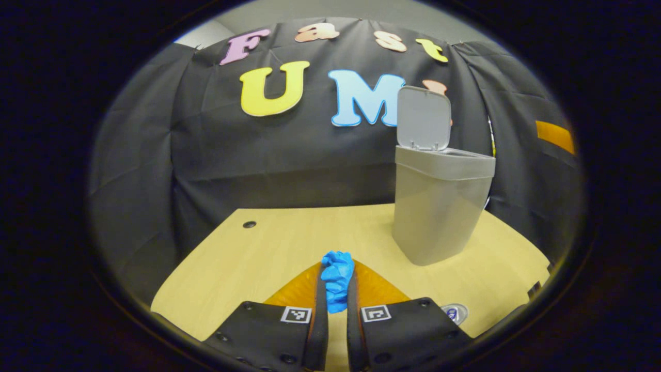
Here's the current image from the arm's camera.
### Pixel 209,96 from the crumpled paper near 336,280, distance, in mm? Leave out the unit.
1017

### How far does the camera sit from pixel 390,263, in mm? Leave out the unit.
379

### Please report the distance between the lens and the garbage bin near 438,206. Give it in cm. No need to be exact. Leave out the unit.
28

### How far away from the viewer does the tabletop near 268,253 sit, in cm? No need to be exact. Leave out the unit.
44

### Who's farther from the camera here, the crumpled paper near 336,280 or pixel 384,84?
pixel 384,84

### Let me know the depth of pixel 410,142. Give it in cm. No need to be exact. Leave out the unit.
43

